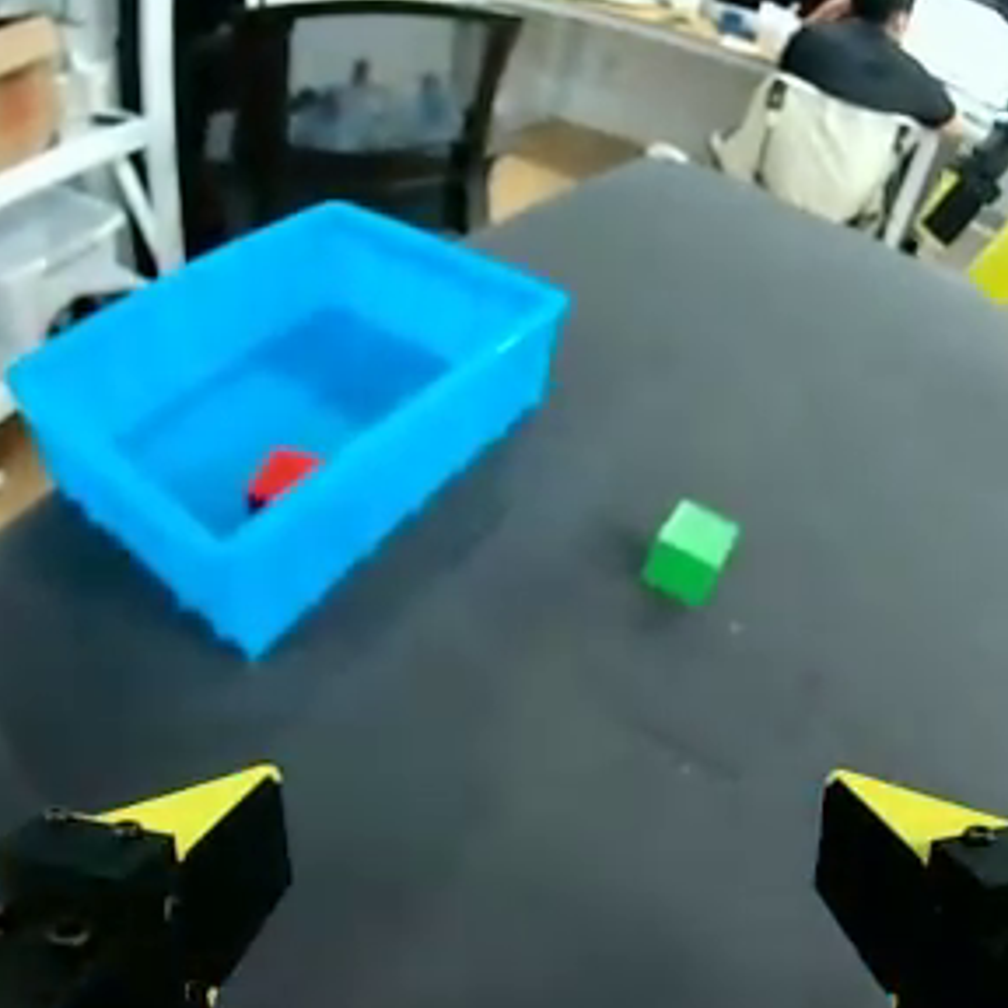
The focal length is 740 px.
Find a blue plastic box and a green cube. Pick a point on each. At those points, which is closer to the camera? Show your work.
Blue plastic box: at (355, 337), depth ≈ 42.2 cm
Green cube: at (698, 544), depth ≈ 31.7 cm
Depths: 31.7 < 42.2
Closer to the camera: green cube
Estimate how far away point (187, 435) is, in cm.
34.3
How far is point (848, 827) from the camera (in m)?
0.097
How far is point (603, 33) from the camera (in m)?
2.832
